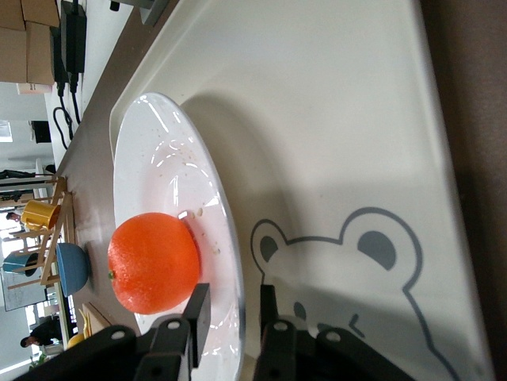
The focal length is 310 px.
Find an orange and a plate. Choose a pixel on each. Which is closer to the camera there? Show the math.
Orange: pixel (152, 252), depth: about 20.9 cm
Plate: pixel (166, 174), depth: about 25.7 cm
Depths: 20.9 < 25.7
Closer to the camera: orange
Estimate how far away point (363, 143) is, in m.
0.13
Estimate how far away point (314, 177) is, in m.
0.15
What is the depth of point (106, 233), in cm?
54.4
